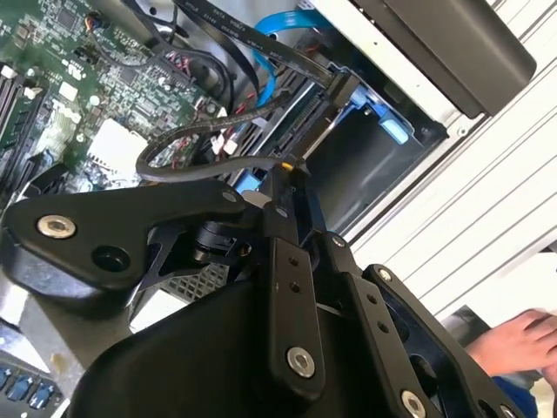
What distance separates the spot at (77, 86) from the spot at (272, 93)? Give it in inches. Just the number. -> 7.6
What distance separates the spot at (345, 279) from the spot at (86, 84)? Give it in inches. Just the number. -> 11.9
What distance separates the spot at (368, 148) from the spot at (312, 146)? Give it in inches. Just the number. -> 2.8
